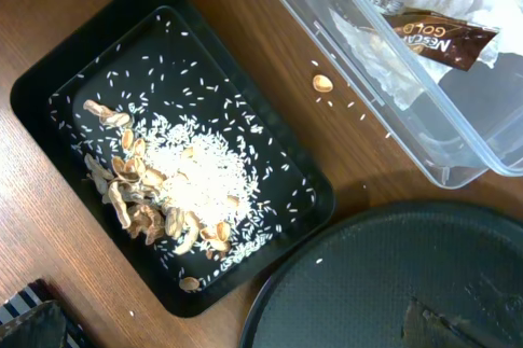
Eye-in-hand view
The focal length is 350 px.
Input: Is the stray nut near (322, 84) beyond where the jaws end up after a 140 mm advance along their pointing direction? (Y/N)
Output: Y
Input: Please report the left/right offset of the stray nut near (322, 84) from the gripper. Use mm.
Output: 85 mm right
